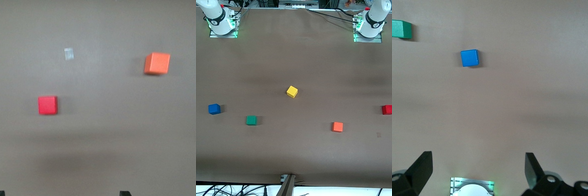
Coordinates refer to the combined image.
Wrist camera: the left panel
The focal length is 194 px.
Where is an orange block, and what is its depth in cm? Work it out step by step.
Pixel: (156, 63)
Edges: (145, 62), (168, 65)
Apparent size = √((168 - 145)² + (65 - 62)²) = 23 px
Real size ≈ 6.2 cm
Depth = focal length · real size / apparent size = 194 · 6.2 / 23 = 52.3 cm
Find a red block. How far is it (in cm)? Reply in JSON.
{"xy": [47, 105], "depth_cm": 54.1}
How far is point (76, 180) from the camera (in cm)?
63.0
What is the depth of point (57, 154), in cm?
61.7
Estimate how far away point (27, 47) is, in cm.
56.1
